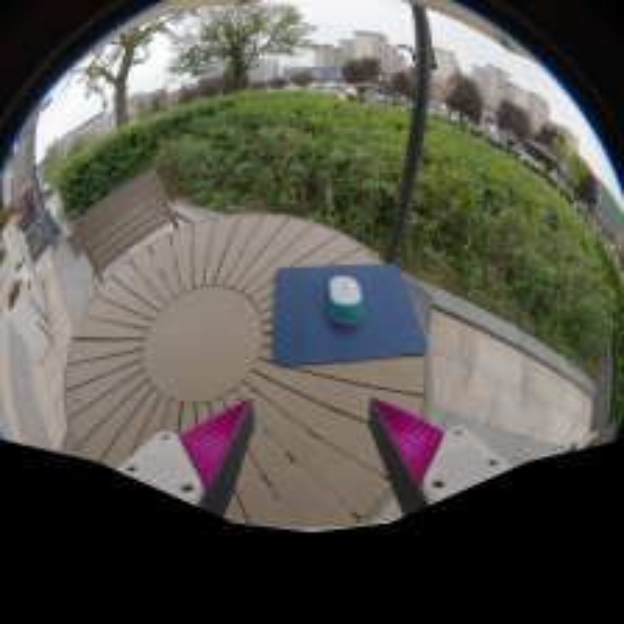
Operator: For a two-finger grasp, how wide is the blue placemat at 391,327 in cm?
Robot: 25.2
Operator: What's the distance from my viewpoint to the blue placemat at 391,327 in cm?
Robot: 40.2
